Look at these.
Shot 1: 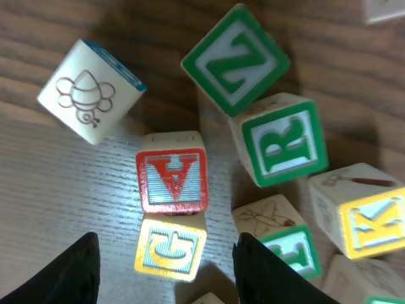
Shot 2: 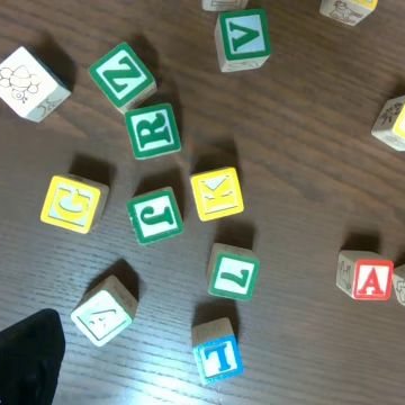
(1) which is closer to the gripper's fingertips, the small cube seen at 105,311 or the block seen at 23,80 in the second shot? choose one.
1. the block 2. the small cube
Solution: 2
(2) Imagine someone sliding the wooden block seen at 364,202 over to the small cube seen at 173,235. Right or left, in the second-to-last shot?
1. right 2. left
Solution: 2
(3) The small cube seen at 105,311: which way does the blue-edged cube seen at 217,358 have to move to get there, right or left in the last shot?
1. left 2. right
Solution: 1
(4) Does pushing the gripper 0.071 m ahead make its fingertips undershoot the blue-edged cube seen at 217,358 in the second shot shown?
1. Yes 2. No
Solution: 1
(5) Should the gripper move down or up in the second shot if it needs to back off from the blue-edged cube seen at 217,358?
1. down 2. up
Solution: 2
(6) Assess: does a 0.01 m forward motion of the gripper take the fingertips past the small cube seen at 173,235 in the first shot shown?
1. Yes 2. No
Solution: 2
